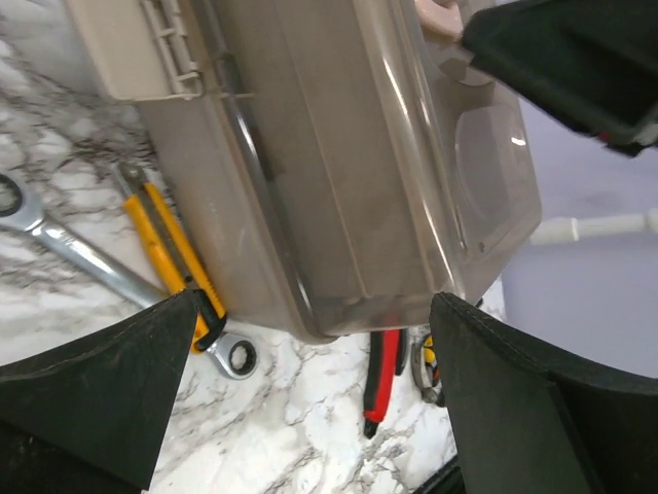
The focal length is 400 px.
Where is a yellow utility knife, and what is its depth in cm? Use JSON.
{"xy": [172, 256], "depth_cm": 29.1}
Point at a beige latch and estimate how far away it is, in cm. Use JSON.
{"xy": [134, 38], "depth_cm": 20.9}
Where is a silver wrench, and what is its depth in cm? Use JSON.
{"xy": [24, 215], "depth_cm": 24.0}
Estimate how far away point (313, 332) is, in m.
0.252
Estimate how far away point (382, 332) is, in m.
0.473
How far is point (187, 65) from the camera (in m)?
0.219
